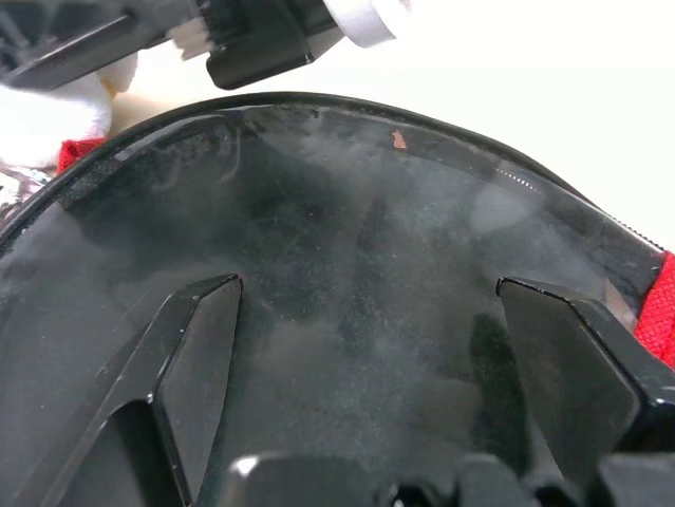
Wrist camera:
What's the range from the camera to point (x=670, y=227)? Around 157 millimeters
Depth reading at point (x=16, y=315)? Around 96 millimeters
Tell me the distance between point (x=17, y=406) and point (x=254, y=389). Around 49 millimeters
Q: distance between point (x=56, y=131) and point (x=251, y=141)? Around 60 millimeters
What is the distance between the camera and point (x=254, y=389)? Around 96 millimeters
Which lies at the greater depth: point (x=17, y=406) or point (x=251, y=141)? Point (x=251, y=141)
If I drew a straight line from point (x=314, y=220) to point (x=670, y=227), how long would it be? Around 139 millimeters
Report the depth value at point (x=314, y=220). Around 122 millimeters
